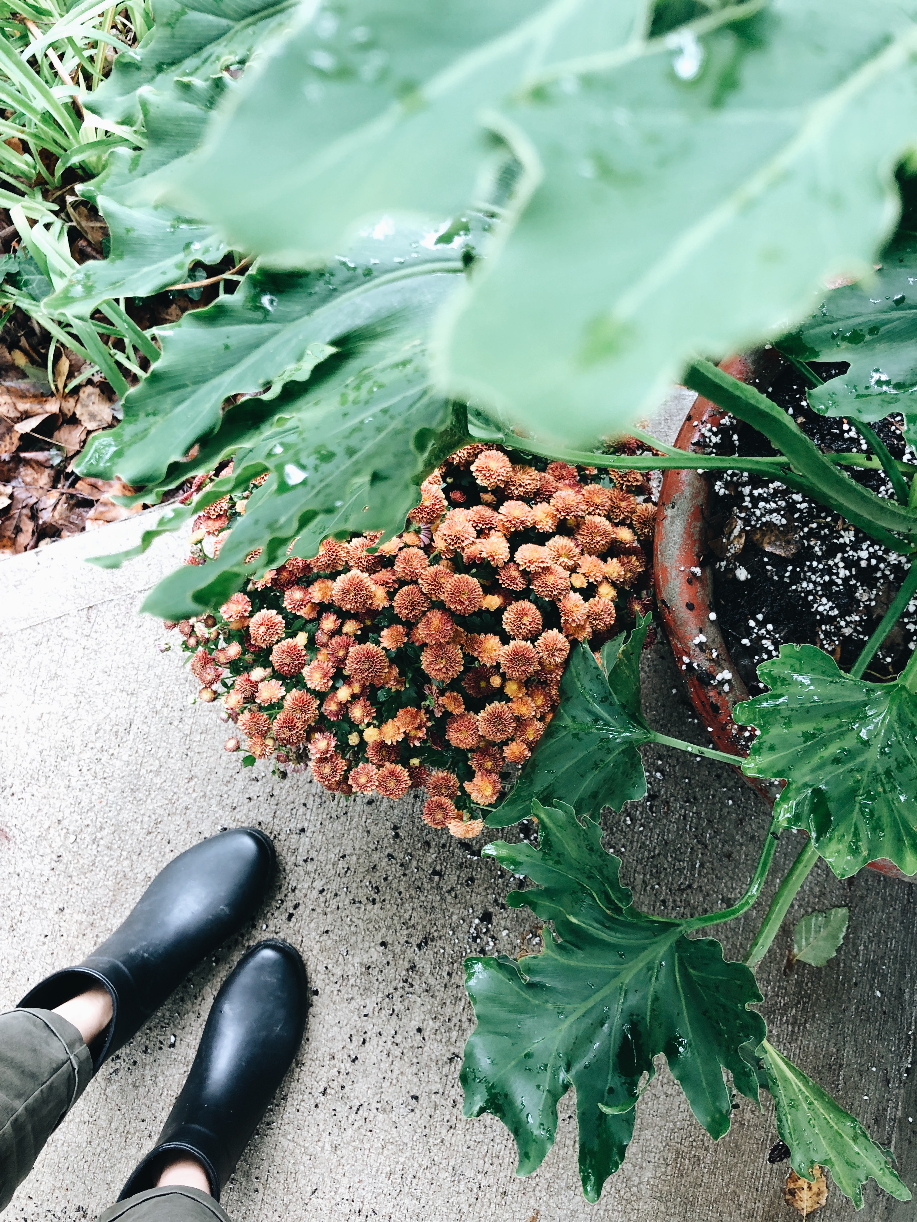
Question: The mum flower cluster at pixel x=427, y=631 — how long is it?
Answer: 34.5 centimeters.

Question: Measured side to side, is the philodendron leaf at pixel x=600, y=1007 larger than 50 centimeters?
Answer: No.

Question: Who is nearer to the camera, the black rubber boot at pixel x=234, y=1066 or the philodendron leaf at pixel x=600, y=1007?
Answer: The philodendron leaf.

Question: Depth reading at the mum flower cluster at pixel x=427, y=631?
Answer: 66.4 centimeters.

